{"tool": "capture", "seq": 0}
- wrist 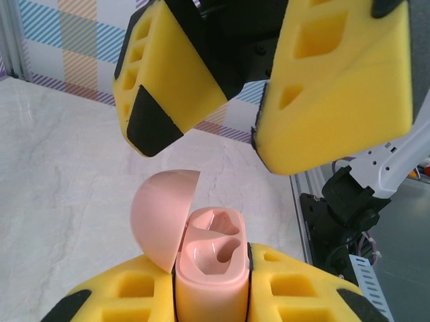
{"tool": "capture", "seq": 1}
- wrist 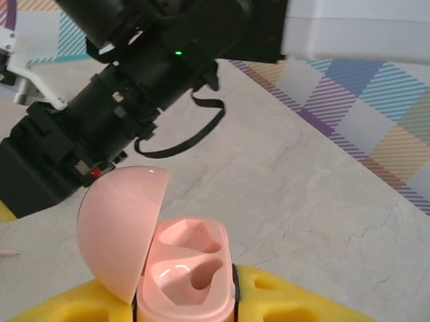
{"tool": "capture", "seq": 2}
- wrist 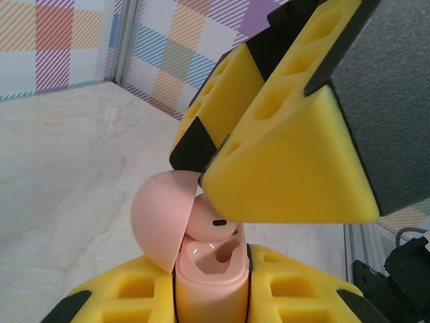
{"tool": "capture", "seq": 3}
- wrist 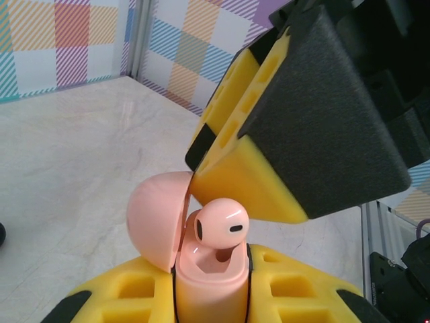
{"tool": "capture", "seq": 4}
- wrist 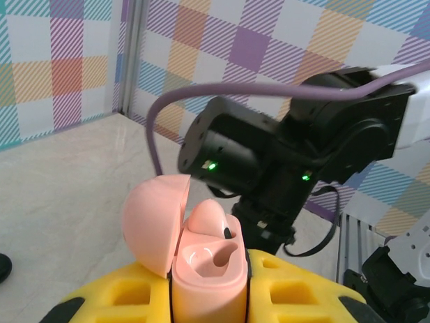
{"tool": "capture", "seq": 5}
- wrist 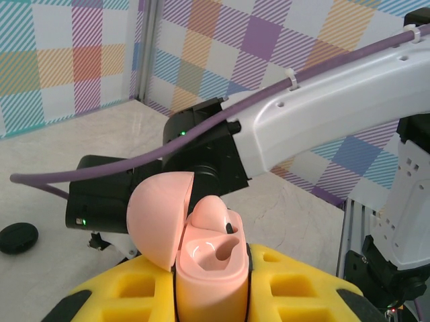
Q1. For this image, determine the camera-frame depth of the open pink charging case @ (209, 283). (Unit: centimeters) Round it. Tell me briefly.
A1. Somewhere near 6cm.

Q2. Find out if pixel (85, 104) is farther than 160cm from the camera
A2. No.

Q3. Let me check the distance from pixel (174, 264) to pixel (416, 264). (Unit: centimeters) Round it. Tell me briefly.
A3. That's roughly 42cm.

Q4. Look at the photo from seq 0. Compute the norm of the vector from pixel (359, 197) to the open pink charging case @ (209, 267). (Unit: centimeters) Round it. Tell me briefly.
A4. About 38cm.

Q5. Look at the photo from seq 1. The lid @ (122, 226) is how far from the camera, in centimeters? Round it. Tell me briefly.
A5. About 7cm.

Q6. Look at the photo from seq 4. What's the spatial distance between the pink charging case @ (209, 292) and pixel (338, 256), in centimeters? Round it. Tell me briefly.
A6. Around 61cm, point to point.

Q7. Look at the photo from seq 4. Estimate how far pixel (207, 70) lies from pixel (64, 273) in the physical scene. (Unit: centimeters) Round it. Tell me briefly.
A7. Looks like 59cm.

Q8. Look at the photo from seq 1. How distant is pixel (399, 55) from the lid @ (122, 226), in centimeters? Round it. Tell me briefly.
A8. Just about 21cm.

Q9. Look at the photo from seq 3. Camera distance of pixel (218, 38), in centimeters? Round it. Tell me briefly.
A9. It's 68cm away.

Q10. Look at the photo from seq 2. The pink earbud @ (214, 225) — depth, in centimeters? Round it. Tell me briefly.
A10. Roughly 7cm.

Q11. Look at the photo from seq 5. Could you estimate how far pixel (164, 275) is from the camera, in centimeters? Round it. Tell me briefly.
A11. Approximately 7cm.

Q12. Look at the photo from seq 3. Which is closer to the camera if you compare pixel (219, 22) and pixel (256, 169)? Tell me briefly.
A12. Closer: pixel (256, 169)

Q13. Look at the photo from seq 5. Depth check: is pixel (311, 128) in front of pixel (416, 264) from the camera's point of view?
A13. Yes.

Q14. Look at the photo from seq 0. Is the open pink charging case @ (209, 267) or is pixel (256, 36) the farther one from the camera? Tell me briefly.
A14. It's pixel (256, 36).

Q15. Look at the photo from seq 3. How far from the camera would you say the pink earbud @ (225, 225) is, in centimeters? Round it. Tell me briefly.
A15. 7cm, roughly.

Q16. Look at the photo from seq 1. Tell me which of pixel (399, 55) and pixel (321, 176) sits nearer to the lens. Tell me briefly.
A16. Pixel (399, 55) is closer.

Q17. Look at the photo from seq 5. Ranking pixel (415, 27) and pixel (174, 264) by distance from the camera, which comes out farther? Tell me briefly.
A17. That would be pixel (415, 27).

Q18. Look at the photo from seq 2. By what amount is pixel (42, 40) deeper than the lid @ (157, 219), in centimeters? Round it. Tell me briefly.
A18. Depth difference is 48cm.

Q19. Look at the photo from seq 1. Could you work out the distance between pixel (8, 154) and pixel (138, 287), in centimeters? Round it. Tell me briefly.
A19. Looks like 21cm.

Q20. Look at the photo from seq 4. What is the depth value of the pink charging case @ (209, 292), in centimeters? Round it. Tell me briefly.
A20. 6cm, roughly.

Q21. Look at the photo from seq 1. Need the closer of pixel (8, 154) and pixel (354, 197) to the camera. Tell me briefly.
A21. Pixel (8, 154) is closest.

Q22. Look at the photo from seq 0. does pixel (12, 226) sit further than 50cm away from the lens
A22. No.

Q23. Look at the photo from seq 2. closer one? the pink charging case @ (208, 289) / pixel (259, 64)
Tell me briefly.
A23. It looks like the pink charging case @ (208, 289) is nearer.

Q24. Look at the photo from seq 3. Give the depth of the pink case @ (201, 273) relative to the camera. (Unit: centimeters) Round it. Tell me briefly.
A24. Close to 7cm.

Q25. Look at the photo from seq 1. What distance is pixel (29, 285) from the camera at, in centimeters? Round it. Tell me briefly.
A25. Approximately 32cm.

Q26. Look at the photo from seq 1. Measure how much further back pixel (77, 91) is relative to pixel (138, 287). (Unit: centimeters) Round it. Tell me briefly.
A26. 48cm, approximately.

